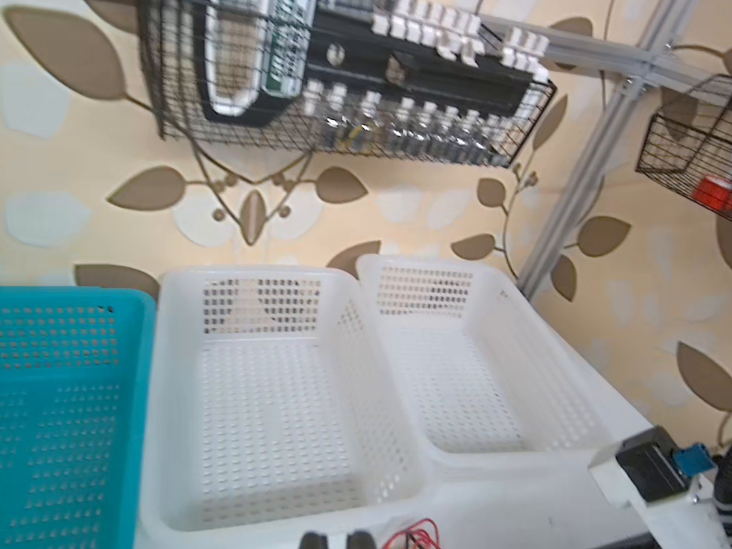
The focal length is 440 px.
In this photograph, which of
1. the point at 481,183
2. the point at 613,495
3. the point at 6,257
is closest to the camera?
the point at 613,495

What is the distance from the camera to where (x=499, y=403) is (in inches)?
25.09

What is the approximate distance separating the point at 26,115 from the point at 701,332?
0.909m

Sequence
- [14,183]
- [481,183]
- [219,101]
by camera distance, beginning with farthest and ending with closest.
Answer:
[481,183], [14,183], [219,101]

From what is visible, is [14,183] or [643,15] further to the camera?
[643,15]

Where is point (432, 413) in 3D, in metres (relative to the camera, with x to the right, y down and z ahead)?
(0.090, 0.179, 0.591)

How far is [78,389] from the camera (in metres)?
0.494

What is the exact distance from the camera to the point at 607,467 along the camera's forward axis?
10.78 inches

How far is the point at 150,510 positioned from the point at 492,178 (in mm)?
644

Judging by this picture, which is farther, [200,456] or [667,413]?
[667,413]

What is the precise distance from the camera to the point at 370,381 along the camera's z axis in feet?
1.723

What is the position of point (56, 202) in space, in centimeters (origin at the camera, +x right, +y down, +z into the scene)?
(-33.0, -7.1, 44.9)

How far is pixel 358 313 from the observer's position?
58.2 centimetres

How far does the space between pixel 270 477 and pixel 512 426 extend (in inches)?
13.47

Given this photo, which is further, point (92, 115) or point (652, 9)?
point (652, 9)

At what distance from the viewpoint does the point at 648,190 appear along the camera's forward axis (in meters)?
0.750

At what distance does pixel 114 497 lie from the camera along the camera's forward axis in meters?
0.410

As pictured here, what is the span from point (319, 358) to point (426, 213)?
27.6cm

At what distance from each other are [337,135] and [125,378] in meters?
0.383

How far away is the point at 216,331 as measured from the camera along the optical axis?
59.9cm

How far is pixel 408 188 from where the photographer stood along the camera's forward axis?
0.666 meters

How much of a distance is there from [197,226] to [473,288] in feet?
1.467

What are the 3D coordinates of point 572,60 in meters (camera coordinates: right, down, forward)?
(0.277, -0.268, 0.634)
